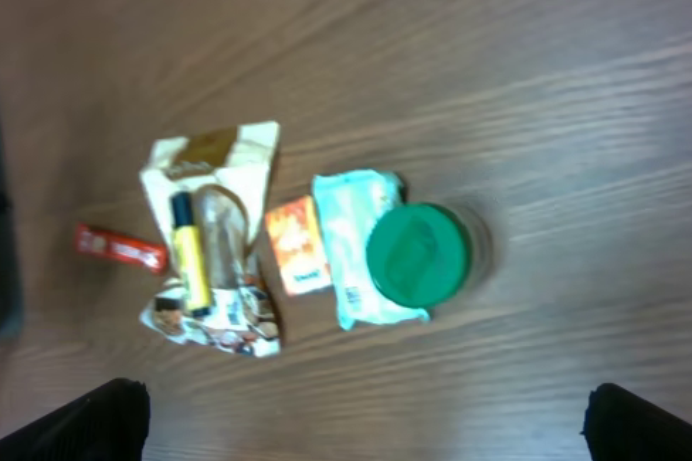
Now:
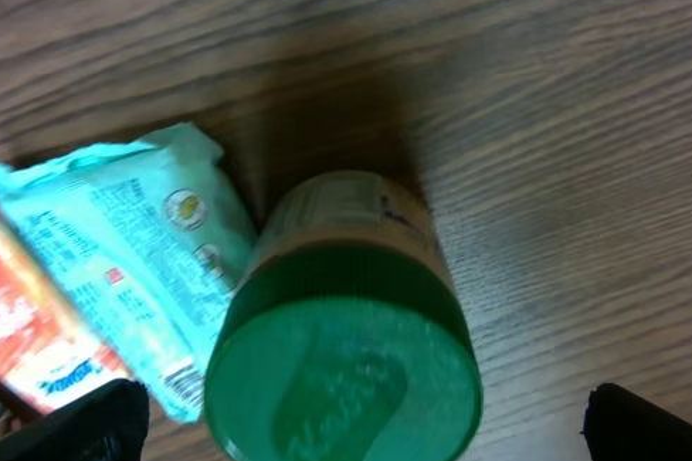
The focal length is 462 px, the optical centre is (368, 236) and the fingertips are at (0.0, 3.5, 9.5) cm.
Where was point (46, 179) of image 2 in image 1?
[335, 182]
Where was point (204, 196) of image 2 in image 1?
[391, 198]
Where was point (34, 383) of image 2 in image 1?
[292, 276]
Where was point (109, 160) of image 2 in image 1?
[360, 178]
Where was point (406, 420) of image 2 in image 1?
[435, 267]
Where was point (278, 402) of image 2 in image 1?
[391, 250]
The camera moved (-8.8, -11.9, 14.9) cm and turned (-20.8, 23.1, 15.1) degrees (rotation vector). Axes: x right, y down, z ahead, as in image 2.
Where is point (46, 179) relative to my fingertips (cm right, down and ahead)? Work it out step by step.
Same point in image 1: (335, 182)
Lens distortion: small
With the camera's turn undone = (335, 182) rotated by (20.8, -23.1, -15.1) degrees = (69, 17)
Shift in y = 17 - 179 = -162 px
Pixels from centre = 17 - 236 = -219 px
Depth = (focal length * move down - pixels from centre * move ahead) / shift = (462 * (-11.9) - (-219) * 14.9) / (-162) = (-5497.8 - (-3263.1)) / (-162) = -2234.7 / (-162) = 13.8 cm
Right of the camera ~ -9.8 cm
Down from the camera ~ -1.7 cm
Offset = (right, down, depth) - fingertips = (-9.8, -1.7, 13.8) - (0.0, 3.5, 9.5) = (-9.8, -5.2, 4.3) cm
Would closing now pinch that exact spot? no
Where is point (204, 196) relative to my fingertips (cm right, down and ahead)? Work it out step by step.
Same point in image 1: (391, 198)
Lens distortion: small
With the camera's turn undone = (391, 198) rotated by (20.8, -23.1, -15.1) degrees = (151, 27)
Shift in y = 27 - 196 = -169 px
Pixels from centre = 27 - 236 = -209 px
Depth = (focal length * move down - pixels from centre * move ahead) / shift = (462 * (-11.9) - (-209) * 14.9) / (-169) = (-5497.8 - (-3114.1)) / (-169) = -2383.7 / (-169) = 14.1 cm
Right of the camera = (x - centre x) * depth / focal length = (204 - 368) * 14.1 / 462 = -5.0 cm
Down from the camera = (y - centre y) * depth / focal length = (196 - 236) * 14.1 / 462 = -1.2 cm
Offset = (right, down, depth) - fingertips = (-5.0, -1.2, 14.1) - (0.0, 3.5, 9.5) = (-5.0, -4.7, 4.6) cm
Would closing now pinch that exact spot? no
